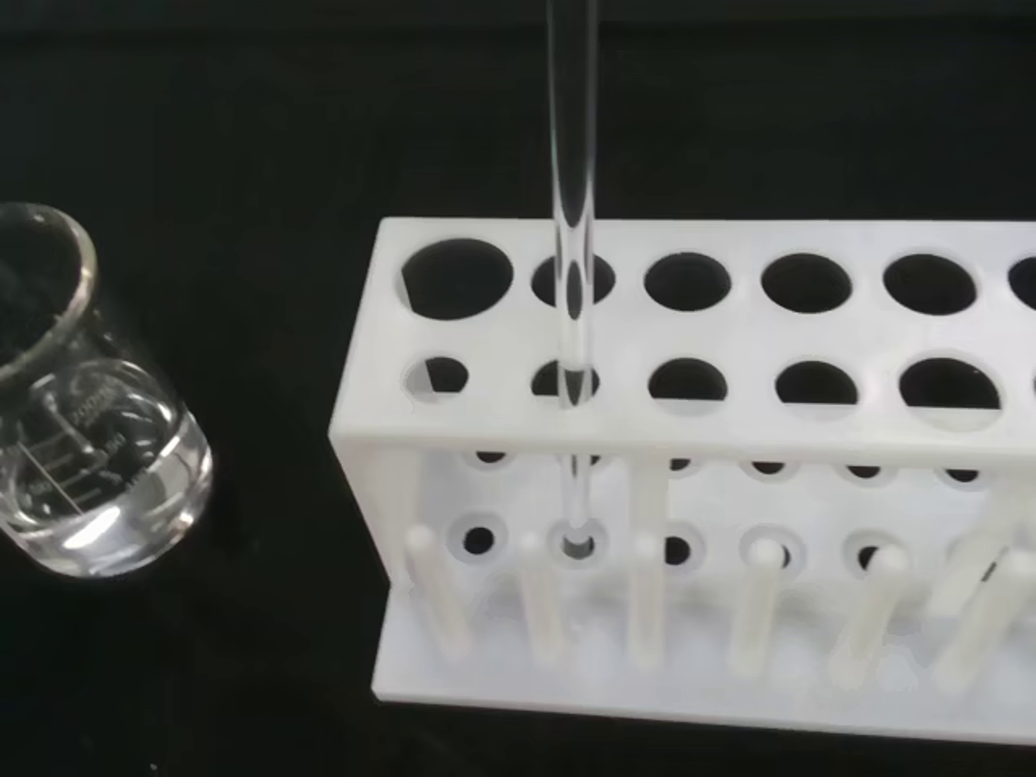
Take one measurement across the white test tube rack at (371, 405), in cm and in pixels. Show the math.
Physical size ≈ 13.3 cm
Edge pixels: (681, 720), (684, 220)
Size in the image = √((684 - 681)² + (720 - 220)²) = 500 px
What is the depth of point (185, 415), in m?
0.31
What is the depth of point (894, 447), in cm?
21.1
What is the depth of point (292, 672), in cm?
28.5
